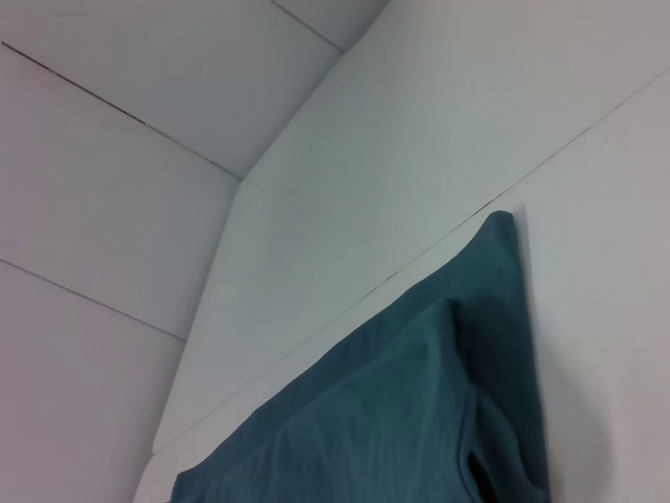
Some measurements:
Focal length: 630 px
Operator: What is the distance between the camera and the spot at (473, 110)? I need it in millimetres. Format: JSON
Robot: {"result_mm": 557}
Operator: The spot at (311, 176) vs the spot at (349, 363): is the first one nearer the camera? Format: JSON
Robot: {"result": false}
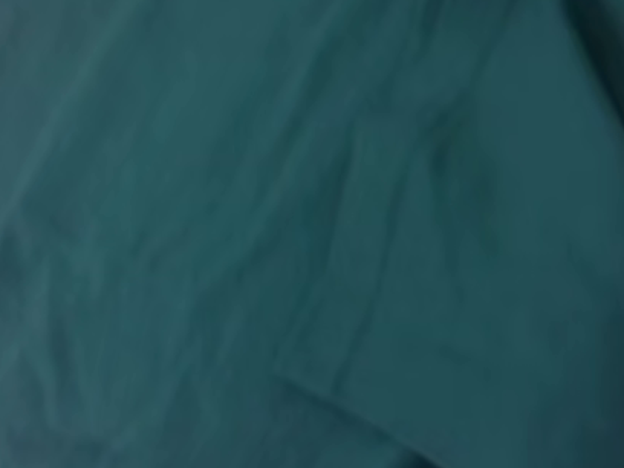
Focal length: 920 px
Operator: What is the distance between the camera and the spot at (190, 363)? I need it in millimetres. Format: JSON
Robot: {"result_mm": 278}
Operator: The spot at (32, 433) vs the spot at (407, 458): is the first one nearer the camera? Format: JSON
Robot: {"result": false}
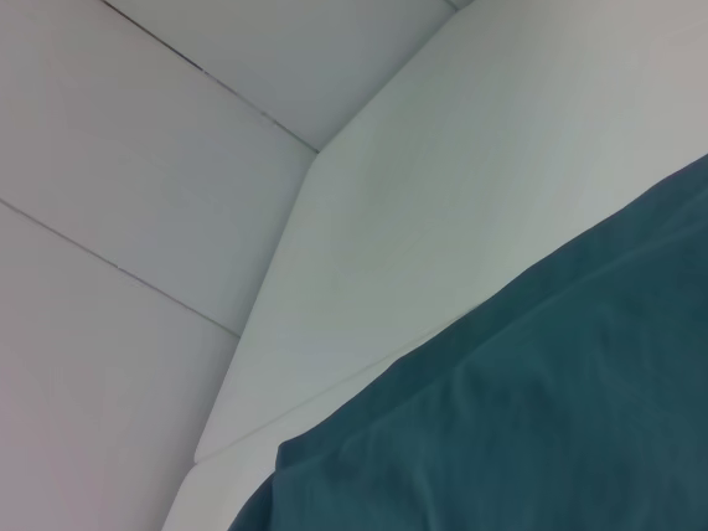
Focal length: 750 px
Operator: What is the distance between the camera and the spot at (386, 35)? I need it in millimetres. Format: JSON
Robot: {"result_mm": 1105}
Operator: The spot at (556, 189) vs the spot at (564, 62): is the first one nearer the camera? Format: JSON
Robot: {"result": true}
